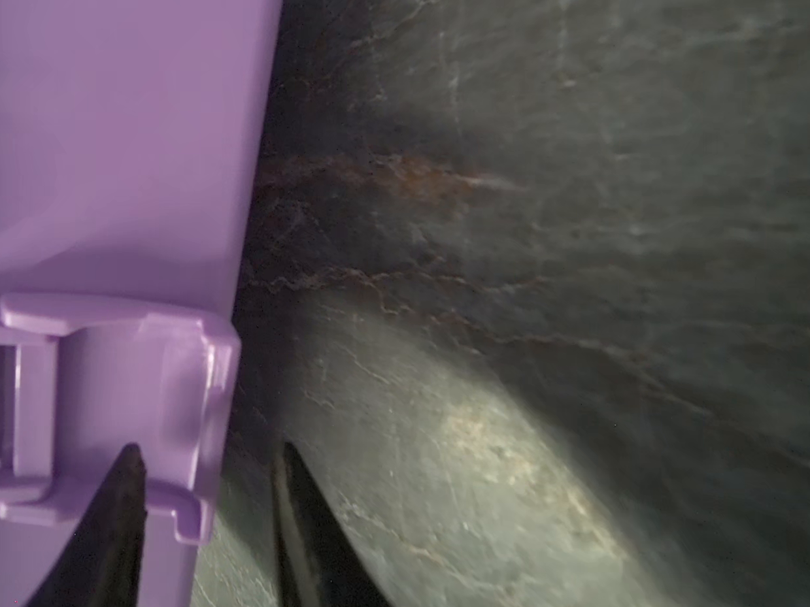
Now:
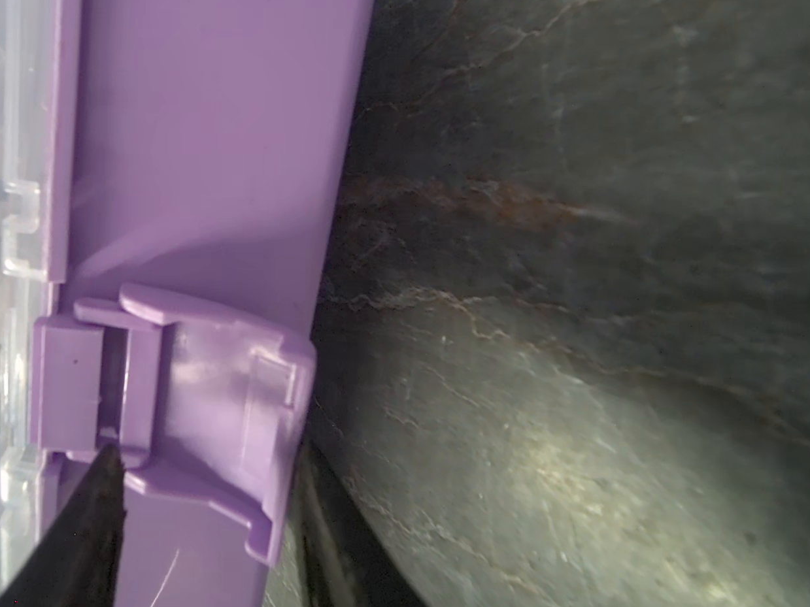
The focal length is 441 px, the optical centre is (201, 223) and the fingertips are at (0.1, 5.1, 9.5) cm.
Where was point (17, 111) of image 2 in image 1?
out of view
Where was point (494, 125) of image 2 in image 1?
[397, 96]
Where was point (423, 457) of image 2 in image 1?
[339, 437]
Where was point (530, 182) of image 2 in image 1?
[430, 153]
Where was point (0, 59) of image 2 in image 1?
out of view
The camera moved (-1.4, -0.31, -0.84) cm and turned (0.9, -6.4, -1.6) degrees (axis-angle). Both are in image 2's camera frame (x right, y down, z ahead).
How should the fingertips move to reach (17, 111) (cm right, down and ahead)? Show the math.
Match in image 1: out of view, so can't triangulate
Depth: about 8.9 cm
Right of the camera: about -3.7 cm
Down from the camera: about -2.1 cm
From the fingertips = (right, down, depth) - fingertips = (-3.7, -2.1, 8.9) - (0.1, 5.1, 9.5) = (-3.8, -7.2, -0.6) cm
Between the fingers? no
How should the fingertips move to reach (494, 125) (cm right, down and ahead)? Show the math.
Match in image 1: (397, 96)
Lens distortion: small
With the camera's turn undone = (397, 96) rotated by (-0.9, 6.4, 1.6) degrees = (462, 103)
Parallax in x = 462 - 494 = -32 px
Pixels from centre = 462 - 201 = 261 px
Depth = (focal length * move right - pixels from centre * move ahead) / parallax = (441 * (-1.4) - 261 * (-0.84)) / (-32) = (-617.4 - (-219.24)) / (-32) = -398.16 / (-32) = 12.4 cm
Right of the camera: about 8.3 cm
Down from the camera: about -2.6 cm
From the fingertips = (right, down, depth) - fingertips = (8.3, -2.6, 12.4) - (0.1, 5.1, 9.5) = (8.2, -7.7, 2.9) cm
Between the fingers? no
